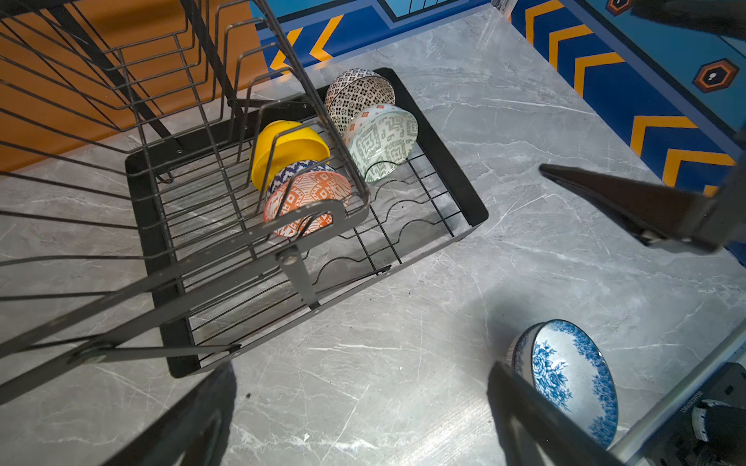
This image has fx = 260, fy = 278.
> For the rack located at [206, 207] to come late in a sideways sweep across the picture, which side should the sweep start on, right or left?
Right
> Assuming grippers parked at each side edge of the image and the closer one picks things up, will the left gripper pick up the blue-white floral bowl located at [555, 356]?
No
